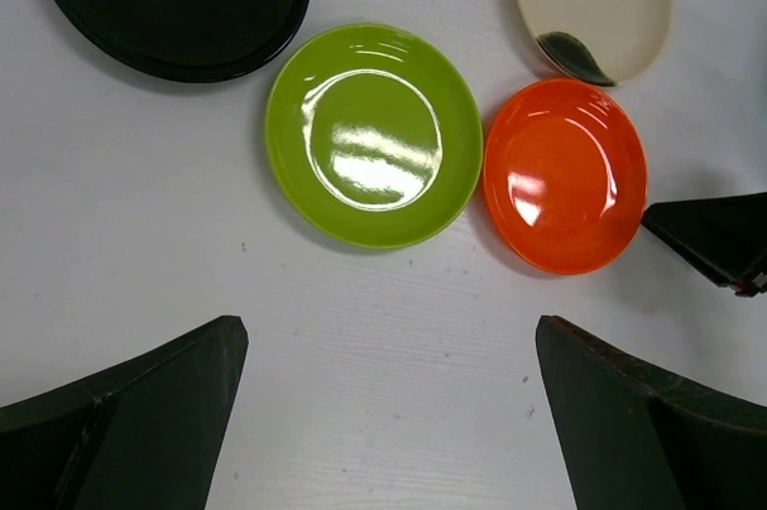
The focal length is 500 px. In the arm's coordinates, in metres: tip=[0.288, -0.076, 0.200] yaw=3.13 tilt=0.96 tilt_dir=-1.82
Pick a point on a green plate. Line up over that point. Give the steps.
Green plate: pixel (373, 134)
Spot straight below the gripper: (307, 305)
Offset right in the image ≈ 0.044 m
Offset up in the image ≈ 0.118 m
Image right, in the arm's axes = (cos(yaw), sin(yaw)) = (cos(3.13), sin(3.13)) = (-1.000, 0.012)
Image up, in the arm's axes = (-sin(yaw), cos(yaw)) = (-0.012, -1.000)
Move = offset right * image right + offset up * image up = 0.044 * (-1.000, 0.012) + 0.118 * (-0.012, -1.000) = (-0.045, -0.117) m
New position = tip + move = (0.288, -0.076) + (-0.045, -0.117) = (0.243, -0.193) m
Length of the move = sqrt((-0.045)^2 + (-0.117)^2) = 0.125 m
Lined up before moving (within 0.02 m)? 0.125 >= 0.02, so no
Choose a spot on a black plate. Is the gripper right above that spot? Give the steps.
Black plate: pixel (178, 14)
Spot straight below the gripper: (307, 305)
Offset right in the image ≈ -0.079 m
Offset up in the image ≈ 0.178 m
Image right, in the arm's axes = (cos(yaw), sin(yaw)) = (cos(3.13), sin(3.13)) = (-1.000, 0.012)
Image up, in the arm's axes = (-sin(yaw), cos(yaw)) = (-0.012, -1.000)
Move = offset right * image right + offset up * image up = -0.079 * (-1.000, 0.012) + 0.178 * (-0.012, -1.000) = (0.077, -0.179) m
New position = tip + move = (0.288, -0.076) + (0.077, -0.179) = (0.365, -0.255) m
Length of the move = sqrt(0.077^2 + (-0.179)^2) = 0.195 m
Lined up (within 0.02 m)? 0.195 >= 0.02, so no
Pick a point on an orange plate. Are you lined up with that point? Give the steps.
Orange plate: pixel (565, 174)
Spot straight below the gripper: (307, 305)
Offset right in the image ≈ 0.202 m
Offset up in the image ≈ 0.101 m
Image right, in the arm's axes = (cos(yaw), sin(yaw)) = (cos(3.13), sin(3.13)) = (-1.000, 0.012)
Image up, in the arm's axes = (-sin(yaw), cos(yaw)) = (-0.012, -1.000)
Move = offset right * image right + offset up * image up = 0.202 * (-1.000, 0.012) + 0.101 * (-0.012, -1.000) = (-0.203, -0.099) m
New position = tip + move = (0.288, -0.076) + (-0.203, -0.099) = (0.085, -0.175) m
Length of the move = sqrt((-0.203)^2 + (-0.099)^2) = 0.226 m
Lined up (within 0.02 m)? 0.226 >= 0.02, so no
